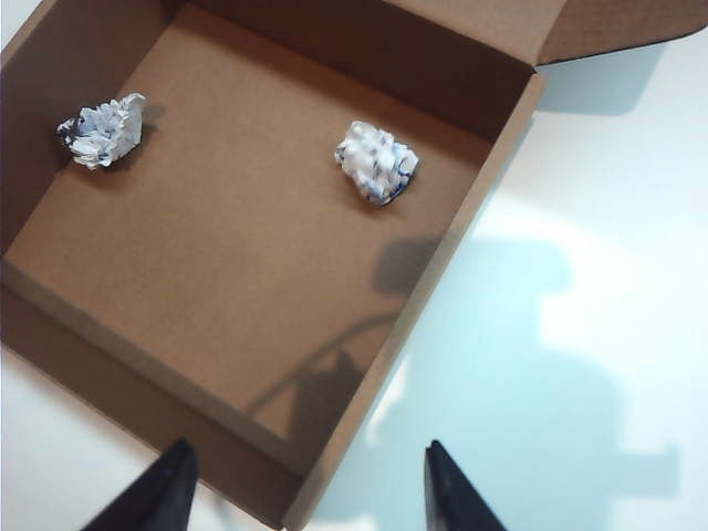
Prompt: fingertips to the cardboard box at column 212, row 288 under 300 millimeters?
Response: Yes.

